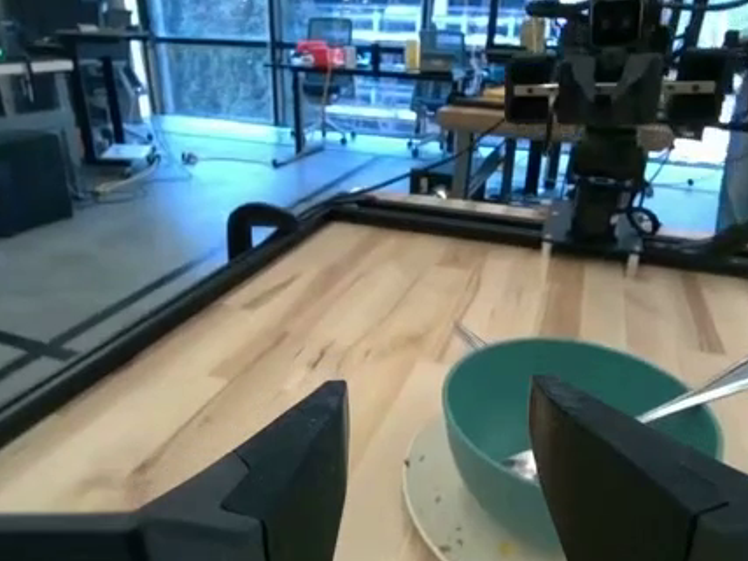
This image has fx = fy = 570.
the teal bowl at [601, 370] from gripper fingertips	29.6 centimetres
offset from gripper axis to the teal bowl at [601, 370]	13.2 centimetres to the right, then 11.3 centimetres down
